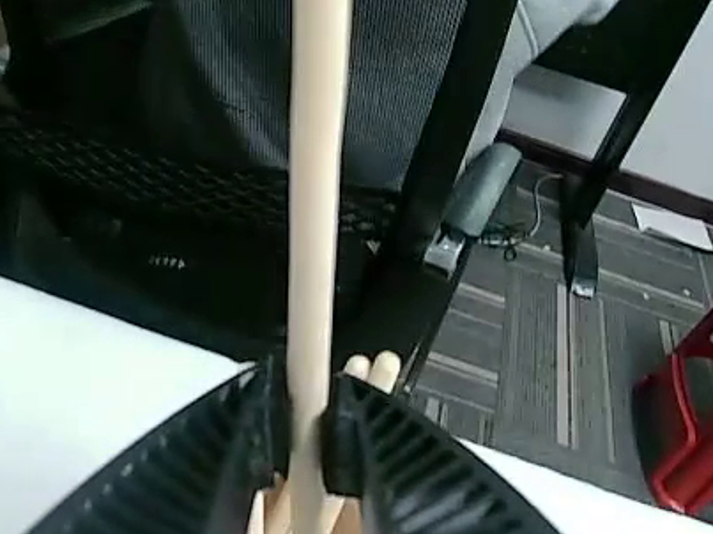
Operator: does the point at [420, 195] sit further than 50 cm away from the lens
Format: JSON
Robot: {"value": true}
Operator: Which is the far one, the point at [584, 451] or the point at [154, 453]? Format: JSON
Robot: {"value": "point at [584, 451]"}
Operator: Give the depth of the point at [379, 221] relative to the camera. Answer in cm. Format: JSON
Robot: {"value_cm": 71.8}
Operator: Estimate the distance between the camera and the point at [172, 133]. Answer in cm. Format: JSON
Robot: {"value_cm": 73.6}
